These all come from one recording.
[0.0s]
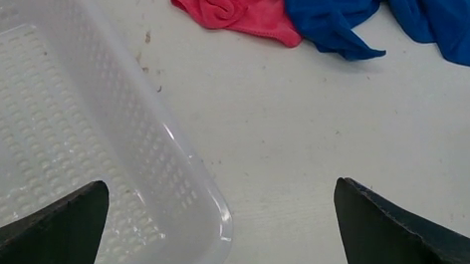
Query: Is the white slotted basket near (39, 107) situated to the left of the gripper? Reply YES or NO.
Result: YES
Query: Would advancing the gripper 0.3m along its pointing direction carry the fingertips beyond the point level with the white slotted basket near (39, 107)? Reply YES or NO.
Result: YES
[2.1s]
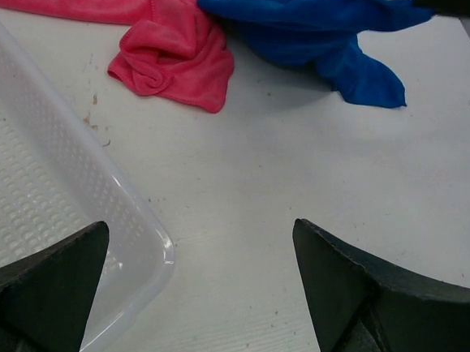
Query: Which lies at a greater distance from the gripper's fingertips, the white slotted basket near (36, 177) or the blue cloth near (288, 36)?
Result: the blue cloth
